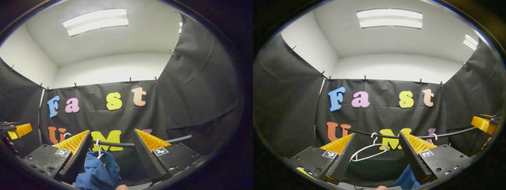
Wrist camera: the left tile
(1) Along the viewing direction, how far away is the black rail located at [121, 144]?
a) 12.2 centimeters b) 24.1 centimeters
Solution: b
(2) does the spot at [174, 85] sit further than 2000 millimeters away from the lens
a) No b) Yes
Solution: a
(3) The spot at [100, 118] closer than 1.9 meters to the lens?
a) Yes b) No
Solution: a
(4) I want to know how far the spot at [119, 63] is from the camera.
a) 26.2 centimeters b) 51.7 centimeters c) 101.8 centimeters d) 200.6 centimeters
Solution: d
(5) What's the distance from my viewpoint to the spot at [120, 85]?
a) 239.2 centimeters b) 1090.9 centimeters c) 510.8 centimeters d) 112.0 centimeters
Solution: d
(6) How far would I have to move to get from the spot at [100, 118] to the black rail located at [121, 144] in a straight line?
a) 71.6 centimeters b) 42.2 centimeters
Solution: a
